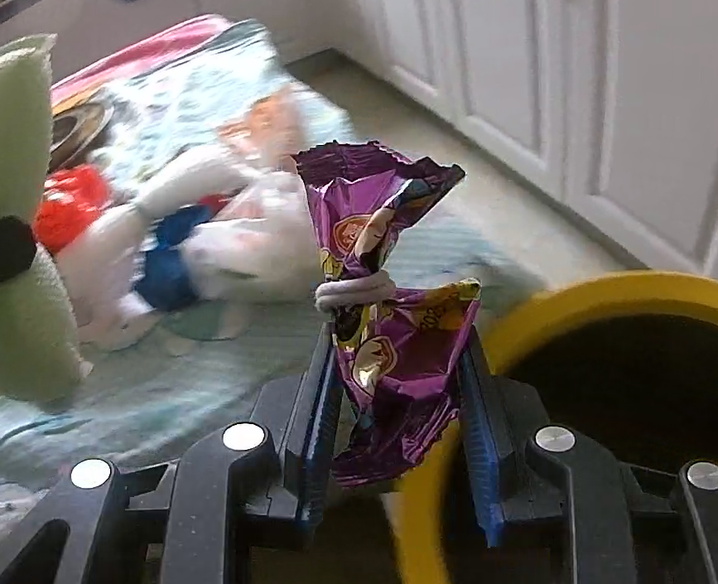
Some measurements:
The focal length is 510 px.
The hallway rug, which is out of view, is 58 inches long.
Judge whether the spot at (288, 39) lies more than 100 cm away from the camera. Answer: yep
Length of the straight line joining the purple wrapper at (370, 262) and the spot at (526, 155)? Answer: approximately 97.4 cm
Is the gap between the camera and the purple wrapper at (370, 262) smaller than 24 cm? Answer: yep
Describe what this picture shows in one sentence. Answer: A shiny purple wrapper tied in the middle with a pale band is between the dark jaws of a gripper, with plastic bags on a cloth, a yellow-rimmed container and white cabinets behind it.
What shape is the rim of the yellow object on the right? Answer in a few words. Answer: Round
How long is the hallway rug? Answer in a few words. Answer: 58 inches
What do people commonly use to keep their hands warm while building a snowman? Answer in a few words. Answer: Gloves or mittens
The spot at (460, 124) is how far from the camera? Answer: approximately 116.4 cm
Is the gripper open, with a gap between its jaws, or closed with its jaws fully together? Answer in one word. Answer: Open
